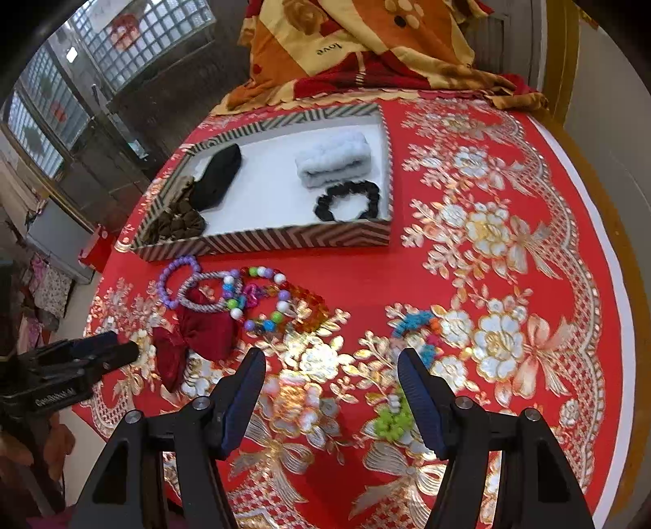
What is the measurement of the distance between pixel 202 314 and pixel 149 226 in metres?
0.18

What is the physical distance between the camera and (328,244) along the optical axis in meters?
0.22

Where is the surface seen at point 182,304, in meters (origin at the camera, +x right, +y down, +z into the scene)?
(-0.129, 0.014, 0.196)

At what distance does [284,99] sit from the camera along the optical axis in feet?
1.34

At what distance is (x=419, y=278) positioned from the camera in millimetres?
198

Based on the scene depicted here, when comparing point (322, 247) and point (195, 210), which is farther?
point (195, 210)

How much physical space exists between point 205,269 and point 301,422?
0.618 feet

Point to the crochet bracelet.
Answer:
(415, 326)

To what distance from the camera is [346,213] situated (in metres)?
0.24

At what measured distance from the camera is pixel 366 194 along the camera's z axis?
244 millimetres

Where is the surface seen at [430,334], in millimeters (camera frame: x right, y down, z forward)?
(77, 34, 176)

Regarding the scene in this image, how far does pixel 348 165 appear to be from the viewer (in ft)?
0.79

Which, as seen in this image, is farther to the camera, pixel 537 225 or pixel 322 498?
pixel 537 225

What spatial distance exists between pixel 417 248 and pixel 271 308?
138 mm

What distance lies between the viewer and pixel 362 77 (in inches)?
14.12

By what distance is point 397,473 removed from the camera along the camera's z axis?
0.14 metres

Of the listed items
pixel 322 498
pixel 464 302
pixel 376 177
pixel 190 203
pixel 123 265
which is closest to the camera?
pixel 322 498

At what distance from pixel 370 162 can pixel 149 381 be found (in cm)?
33.9
